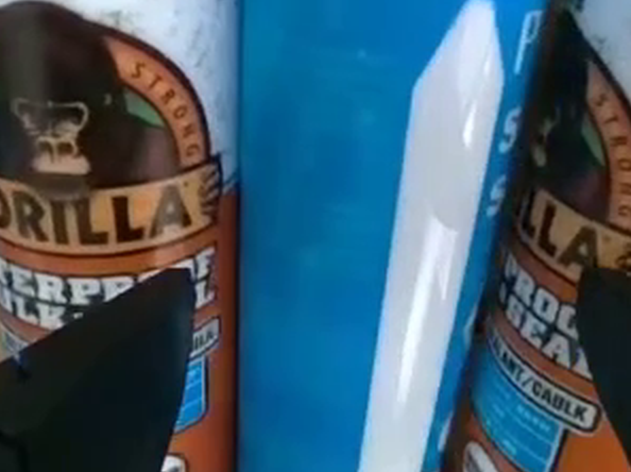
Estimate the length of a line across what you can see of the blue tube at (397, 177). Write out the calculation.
Real span ≈ 4.3 cm
Endpoints: (240, 163), (505, 187)
Span in the image = √((505 - 240)² + (187 - 163)²) = 266 px
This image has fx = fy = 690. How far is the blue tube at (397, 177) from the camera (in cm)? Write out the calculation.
Depth = focal length · real span / span in the image = 690 · 4.3 / 266 = 11.2 cm
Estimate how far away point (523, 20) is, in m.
0.094
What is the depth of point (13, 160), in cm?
10.4
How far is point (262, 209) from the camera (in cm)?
11.3
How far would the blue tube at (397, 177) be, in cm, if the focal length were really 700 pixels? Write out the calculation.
Depth = focal length · real span / span in the image = 700 · 4.3 / 266 = 11.3 cm
